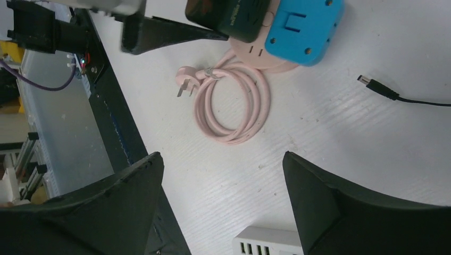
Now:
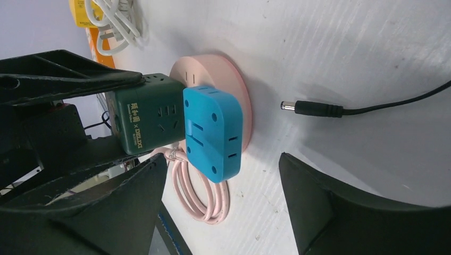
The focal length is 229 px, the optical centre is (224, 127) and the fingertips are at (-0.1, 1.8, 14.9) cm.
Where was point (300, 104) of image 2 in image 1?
[374, 82]
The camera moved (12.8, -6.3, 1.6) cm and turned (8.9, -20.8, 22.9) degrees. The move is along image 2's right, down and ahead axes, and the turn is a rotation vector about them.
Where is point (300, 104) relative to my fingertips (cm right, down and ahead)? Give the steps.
Match in image 1: (374, 82)
Lens distortion: small
Without the rotation = (374, 82) rotated by (-8.9, 20.8, -22.9) degrees = (485, 16)
Parallax in x = 485 - 300 = 185 px
Pixels from centre = 485 - 224 = 261 px
Depth = (focal length * move right - pixels from centre * move ahead) / parallax = (229 * 12.8 - 261 * 1.6) / 185 = (2931.2 - 417.6) / 185 = 2513.6 / 185 = 13.6 cm
Right of the camera = (x - centre x) * depth / focal length = (300 - 224) * 13.6 / 229 = 4.5 cm
Down from the camera = (y - centre y) * depth / focal length = (104 - 127) * 13.6 / 229 = -1.4 cm
Offset = (right, down, depth) - fingertips = (4.5, -1.4, 13.6) - (-0.1, 1.8, 14.9) = (4.6, -3.2, -1.3) cm
Between the fingers? no
